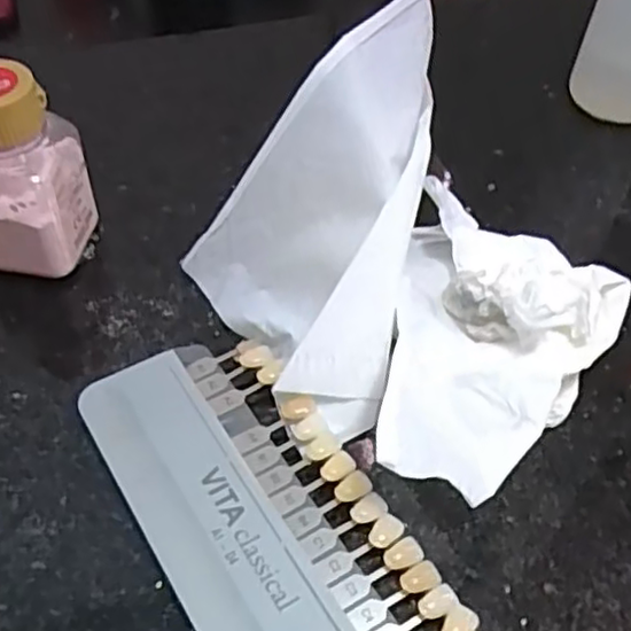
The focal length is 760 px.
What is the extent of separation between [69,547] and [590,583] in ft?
0.512

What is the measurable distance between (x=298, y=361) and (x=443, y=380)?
47 millimetres

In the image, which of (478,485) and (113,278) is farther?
(113,278)

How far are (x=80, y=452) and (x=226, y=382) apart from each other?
5.4 centimetres

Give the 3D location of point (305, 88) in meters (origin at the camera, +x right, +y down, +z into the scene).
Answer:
(-0.004, -0.075, 0.262)

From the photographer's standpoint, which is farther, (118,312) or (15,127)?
(118,312)

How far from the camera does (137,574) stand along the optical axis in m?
0.216

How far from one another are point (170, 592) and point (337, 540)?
0.051m

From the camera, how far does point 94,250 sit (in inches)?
12.25

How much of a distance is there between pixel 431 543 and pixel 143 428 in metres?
0.099

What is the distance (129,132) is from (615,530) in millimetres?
269

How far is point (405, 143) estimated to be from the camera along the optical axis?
0.261 meters

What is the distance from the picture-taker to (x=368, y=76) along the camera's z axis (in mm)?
263

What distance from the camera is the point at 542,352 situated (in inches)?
9.87

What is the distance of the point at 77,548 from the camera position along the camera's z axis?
0.725 feet

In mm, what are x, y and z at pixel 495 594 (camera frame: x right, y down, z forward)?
(52, 82, 218)

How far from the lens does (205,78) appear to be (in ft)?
1.237

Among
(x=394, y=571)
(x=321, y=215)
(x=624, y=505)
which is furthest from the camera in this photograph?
(x=321, y=215)

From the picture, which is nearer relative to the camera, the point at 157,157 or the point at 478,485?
the point at 478,485

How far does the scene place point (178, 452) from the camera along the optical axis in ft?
0.781

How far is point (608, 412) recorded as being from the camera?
0.873ft

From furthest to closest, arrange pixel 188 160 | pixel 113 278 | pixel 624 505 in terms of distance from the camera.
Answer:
1. pixel 188 160
2. pixel 113 278
3. pixel 624 505

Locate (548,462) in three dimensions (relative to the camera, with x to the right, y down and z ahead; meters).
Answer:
(0.077, 0.049, 0.250)
